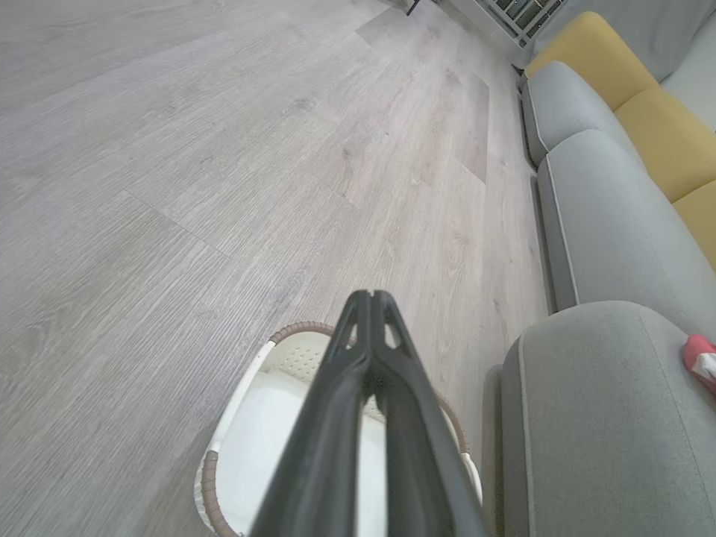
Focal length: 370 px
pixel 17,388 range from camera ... 15 in
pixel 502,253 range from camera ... 45 in
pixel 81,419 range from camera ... 16 in
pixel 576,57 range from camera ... 93 in
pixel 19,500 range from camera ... 14 in
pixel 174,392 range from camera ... 18 in
